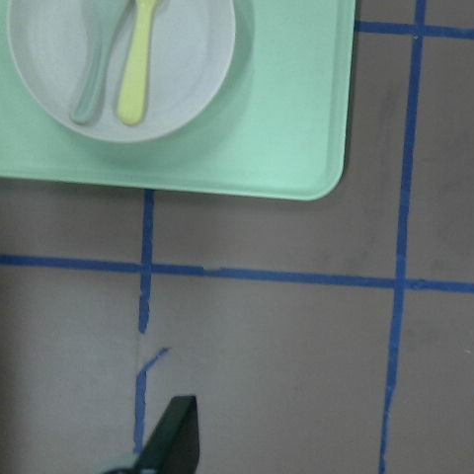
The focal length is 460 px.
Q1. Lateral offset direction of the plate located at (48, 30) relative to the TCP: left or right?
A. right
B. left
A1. B. left

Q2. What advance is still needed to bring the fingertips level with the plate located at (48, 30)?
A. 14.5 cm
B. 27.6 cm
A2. B. 27.6 cm

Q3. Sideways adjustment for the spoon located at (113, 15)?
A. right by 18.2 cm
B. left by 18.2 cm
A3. B. left by 18.2 cm

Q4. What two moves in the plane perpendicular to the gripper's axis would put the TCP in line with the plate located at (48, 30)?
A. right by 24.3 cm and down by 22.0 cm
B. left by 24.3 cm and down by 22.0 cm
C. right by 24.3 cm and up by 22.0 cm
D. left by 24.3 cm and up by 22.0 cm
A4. D. left by 24.3 cm and up by 22.0 cm

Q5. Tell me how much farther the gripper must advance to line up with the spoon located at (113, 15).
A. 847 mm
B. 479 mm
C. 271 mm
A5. C. 271 mm

